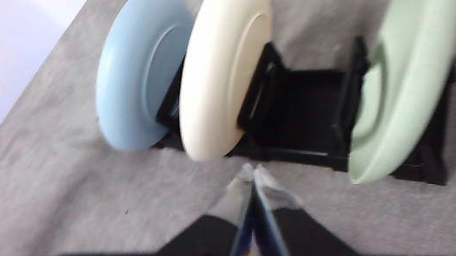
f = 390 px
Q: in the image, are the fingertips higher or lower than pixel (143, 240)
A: higher
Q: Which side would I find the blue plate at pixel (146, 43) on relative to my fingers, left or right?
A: left
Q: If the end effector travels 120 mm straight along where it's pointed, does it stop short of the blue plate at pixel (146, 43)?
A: yes
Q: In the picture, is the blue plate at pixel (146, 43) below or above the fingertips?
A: above
